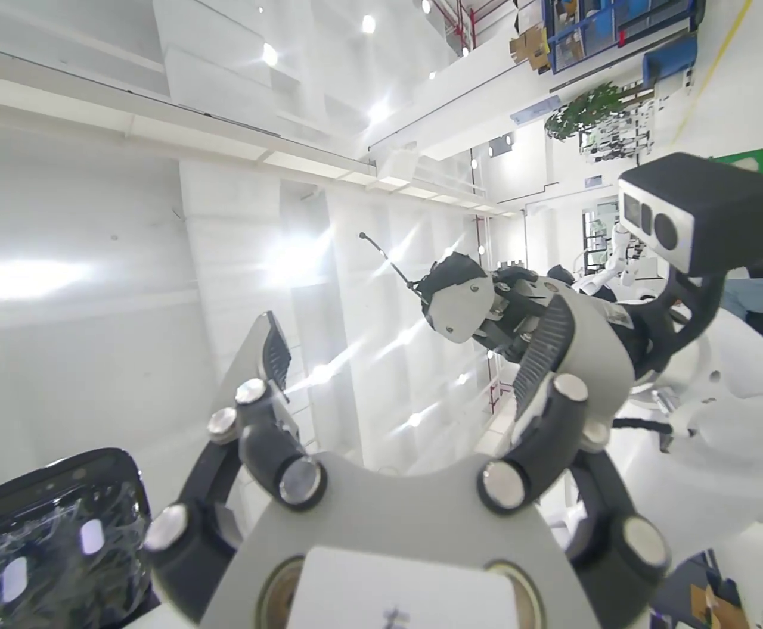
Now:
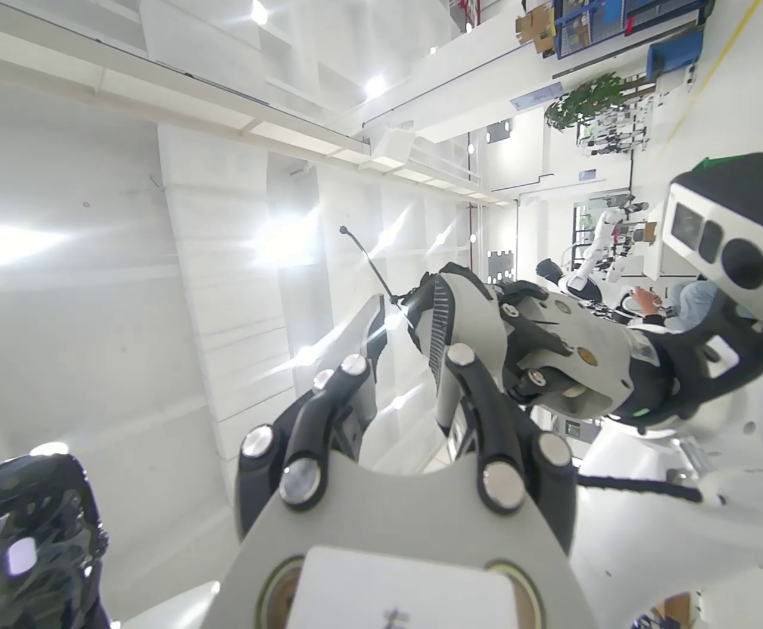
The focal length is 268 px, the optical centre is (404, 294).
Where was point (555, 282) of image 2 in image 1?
[568, 288]
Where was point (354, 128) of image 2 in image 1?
[361, 152]
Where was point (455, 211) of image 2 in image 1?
[462, 225]
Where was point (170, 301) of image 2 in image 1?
[191, 325]
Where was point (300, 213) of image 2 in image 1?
[312, 235]
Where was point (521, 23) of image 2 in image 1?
[515, 44]
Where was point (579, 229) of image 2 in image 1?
[590, 235]
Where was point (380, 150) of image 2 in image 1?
[385, 171]
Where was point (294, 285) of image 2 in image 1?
[307, 304]
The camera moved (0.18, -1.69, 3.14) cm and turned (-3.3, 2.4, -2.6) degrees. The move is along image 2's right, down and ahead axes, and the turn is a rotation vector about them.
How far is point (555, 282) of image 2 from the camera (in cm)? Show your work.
Same point in image 1: (568, 288)
Lens distortion: small
Corrected for the turn = (568, 288) rotated by (3.3, -2.4, 2.6) degrees = (554, 280)
Shift in y = 280 − 282 = -2 px, too small to triangulate
Estimated depth ≈ 254.6 cm
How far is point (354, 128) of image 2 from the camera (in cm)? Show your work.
Same point in image 1: (361, 152)
Lens distortion: small
Corrected for the turn = (361, 152) rotated by (3.3, -2.4, 2.6) degrees = (355, 128)
Shift in x = 355 − 354 = 1 px, too small to triangulate
Estimated depth ≈ 547.2 cm
